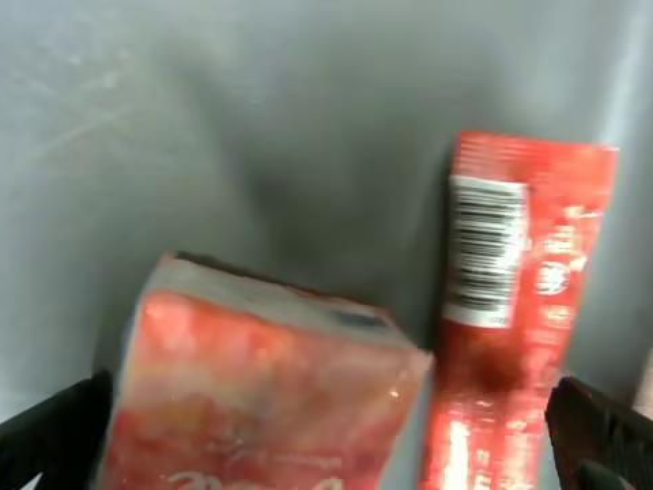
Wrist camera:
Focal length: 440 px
Operator: What depth would a depth sensor at the camera report for the spot at [388, 116]?
(1) 9.5 cm (2) 19.5 cm (3) 4.6 cm
Robot: (1) 9.5 cm
Operator: What depth would a depth sensor at the camera report for the spot at [615, 124]?
(1) 9.8 cm (2) 21.2 cm
Robot: (1) 9.8 cm
Operator: What depth would a depth sensor at the camera report for the spot at [421, 232]?
(1) 10.1 cm (2) 15.8 cm (3) 24.7 cm (4) 6.5 cm
Robot: (1) 10.1 cm
Operator: What depth would a depth sensor at the camera report for the spot at [328, 100]?
(1) 1.6 cm (2) 2.9 cm (3) 5.2 cm (4) 9.3 cm
Robot: (4) 9.3 cm
Operator: What depth would a depth sensor at the camera report for the spot at [276, 452]?
(1) 7.6 cm (2) 2.4 cm (3) 3.5 cm (4) 5.2 cm
Robot: (1) 7.6 cm
